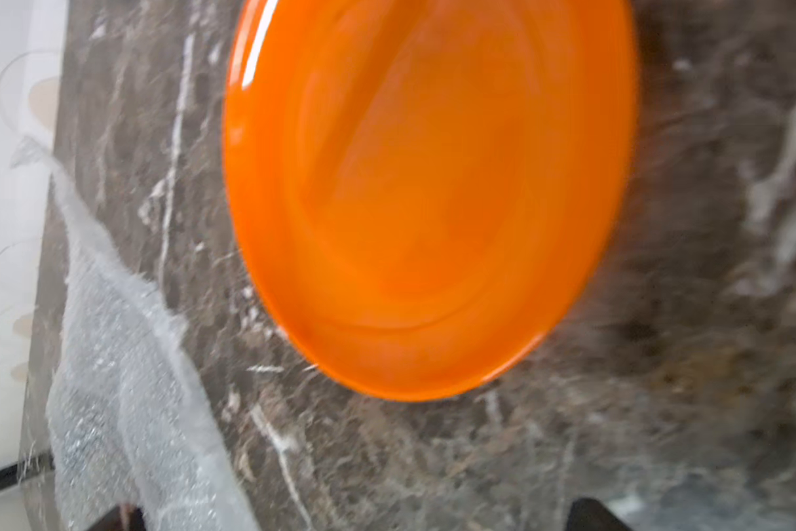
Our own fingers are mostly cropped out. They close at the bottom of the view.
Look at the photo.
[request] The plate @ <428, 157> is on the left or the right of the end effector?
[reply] Right
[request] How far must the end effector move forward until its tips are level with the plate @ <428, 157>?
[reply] About 7.4cm
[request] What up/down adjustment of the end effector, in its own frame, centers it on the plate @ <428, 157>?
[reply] 5.7cm up
